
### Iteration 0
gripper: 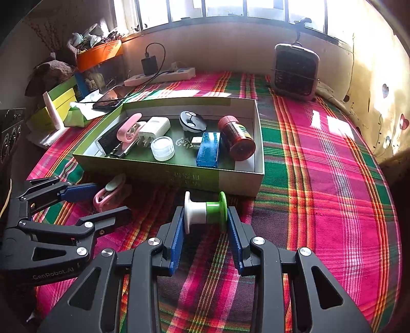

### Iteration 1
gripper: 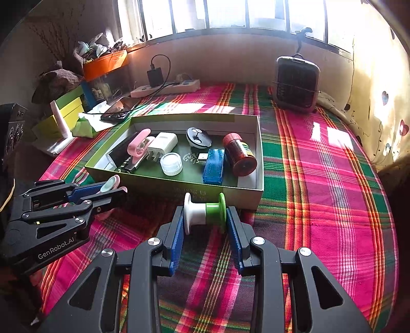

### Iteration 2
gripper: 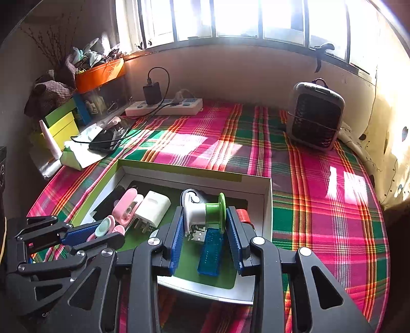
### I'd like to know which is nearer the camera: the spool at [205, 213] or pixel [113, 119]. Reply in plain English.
Pretty sure it's the spool at [205, 213].

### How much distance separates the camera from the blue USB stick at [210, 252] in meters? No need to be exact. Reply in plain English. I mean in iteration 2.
Depth: 0.15 m.

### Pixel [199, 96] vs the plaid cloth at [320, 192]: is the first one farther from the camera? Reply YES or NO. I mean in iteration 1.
YES

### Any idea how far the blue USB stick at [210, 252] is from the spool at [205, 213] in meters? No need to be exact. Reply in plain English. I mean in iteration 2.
My estimate is 0.06 m.

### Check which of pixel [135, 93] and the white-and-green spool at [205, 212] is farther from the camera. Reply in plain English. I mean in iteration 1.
Looks like pixel [135, 93].

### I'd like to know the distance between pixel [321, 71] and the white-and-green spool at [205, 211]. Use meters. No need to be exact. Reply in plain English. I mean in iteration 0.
Around 0.60 m.

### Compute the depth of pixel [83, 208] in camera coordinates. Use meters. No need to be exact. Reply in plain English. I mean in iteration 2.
0.17 m.

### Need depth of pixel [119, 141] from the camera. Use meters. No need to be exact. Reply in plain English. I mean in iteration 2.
0.34 m.

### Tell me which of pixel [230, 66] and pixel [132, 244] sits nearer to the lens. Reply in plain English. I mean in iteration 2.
Pixel [132, 244] is nearer the lens.

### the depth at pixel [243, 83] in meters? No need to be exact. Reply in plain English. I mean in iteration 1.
The depth is 0.49 m.

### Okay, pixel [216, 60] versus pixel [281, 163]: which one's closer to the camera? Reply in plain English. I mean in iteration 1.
Going with pixel [281, 163].

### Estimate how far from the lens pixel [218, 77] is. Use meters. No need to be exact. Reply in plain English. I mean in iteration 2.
Roughly 0.43 m from the viewpoint.

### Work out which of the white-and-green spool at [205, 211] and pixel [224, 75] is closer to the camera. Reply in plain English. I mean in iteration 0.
The closer one is the white-and-green spool at [205, 211].

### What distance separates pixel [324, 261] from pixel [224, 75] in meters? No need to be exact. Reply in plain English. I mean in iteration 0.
Approximately 0.52 m.

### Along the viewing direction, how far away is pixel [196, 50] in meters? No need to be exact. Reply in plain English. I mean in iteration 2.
Close to 0.39 m.

